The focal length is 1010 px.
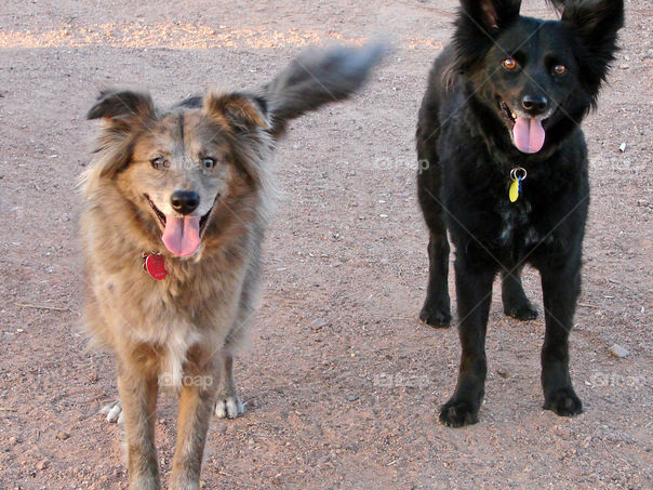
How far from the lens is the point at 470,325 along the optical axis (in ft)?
16.3

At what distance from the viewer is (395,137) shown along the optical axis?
820cm

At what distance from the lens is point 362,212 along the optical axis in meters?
7.14

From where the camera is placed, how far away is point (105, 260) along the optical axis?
4.24 m

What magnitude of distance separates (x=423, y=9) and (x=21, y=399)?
674cm

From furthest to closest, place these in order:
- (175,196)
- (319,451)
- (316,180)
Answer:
(316,180)
(319,451)
(175,196)

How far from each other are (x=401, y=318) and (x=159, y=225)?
2224mm

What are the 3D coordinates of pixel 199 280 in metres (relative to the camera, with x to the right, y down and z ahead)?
(-0.52, 0.15, 4.18)

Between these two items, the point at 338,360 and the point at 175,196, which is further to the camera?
the point at 338,360

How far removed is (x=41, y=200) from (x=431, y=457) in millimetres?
3604

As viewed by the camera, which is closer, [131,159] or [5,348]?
[131,159]

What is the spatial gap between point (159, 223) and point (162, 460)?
4.05 ft

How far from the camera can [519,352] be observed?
5612 millimetres

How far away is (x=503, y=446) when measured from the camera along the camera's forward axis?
4750 millimetres

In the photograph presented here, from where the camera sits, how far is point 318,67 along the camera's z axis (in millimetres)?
4868

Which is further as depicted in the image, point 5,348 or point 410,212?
point 410,212

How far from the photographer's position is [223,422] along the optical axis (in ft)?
16.3

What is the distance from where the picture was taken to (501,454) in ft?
15.4

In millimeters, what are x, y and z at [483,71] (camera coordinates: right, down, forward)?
(754, -830, 4822)

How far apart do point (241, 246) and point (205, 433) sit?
0.79 meters

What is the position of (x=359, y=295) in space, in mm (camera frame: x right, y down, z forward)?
(200, 306, 6124)

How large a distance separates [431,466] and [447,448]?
0.55ft

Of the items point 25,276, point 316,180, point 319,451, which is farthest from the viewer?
point 316,180
